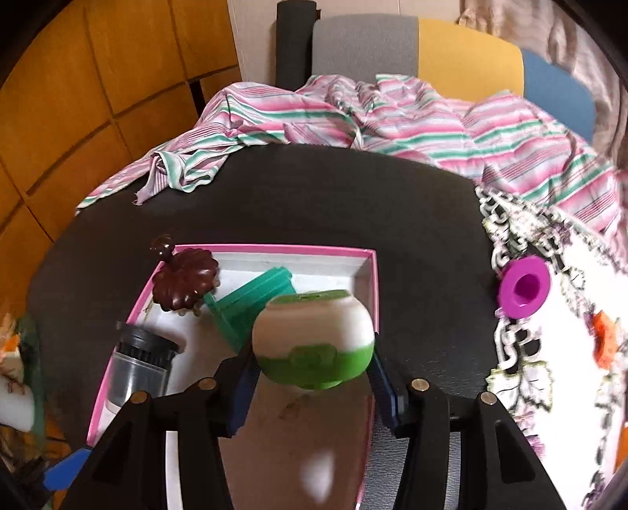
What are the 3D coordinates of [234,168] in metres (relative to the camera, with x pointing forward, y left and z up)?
(0.341, 0.121, 0.167)

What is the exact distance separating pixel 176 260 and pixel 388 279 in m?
0.17

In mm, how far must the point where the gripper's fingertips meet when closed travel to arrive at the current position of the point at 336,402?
46

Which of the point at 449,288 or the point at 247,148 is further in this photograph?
the point at 247,148

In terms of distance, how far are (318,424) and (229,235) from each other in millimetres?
201

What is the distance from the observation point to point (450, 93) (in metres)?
0.51

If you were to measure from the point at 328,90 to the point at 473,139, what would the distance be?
46.7cm

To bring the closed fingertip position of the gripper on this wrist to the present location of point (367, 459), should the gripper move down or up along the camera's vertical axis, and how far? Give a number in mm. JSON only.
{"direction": "down", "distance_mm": 53}

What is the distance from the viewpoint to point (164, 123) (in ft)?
2.21

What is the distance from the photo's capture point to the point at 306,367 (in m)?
0.09

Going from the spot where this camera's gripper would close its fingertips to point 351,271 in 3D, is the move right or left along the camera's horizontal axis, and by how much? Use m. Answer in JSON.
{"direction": "right", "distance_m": 0.029}

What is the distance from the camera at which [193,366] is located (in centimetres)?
15.9

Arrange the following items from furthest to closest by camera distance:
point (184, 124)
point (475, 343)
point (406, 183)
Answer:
point (184, 124) → point (406, 183) → point (475, 343)

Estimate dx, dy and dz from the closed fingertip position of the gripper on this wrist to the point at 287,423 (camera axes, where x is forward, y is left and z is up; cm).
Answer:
(0.1, 1.7, -5.7)

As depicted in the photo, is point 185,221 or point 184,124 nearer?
point 185,221

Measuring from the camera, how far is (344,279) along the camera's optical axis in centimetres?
19.2

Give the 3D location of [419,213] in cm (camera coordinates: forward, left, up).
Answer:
(23.5, -11.5, 6.6)

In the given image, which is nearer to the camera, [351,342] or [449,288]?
[351,342]

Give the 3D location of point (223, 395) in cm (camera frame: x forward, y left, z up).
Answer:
(7.1, 3.0, -4.1)

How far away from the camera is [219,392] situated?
72 mm

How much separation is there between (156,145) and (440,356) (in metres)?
1.03

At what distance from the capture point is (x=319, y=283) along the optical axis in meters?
0.19

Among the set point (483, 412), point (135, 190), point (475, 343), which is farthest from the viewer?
point (135, 190)

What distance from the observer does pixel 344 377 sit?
0.09 metres

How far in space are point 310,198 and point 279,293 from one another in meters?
0.15

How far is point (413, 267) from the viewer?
0.19m
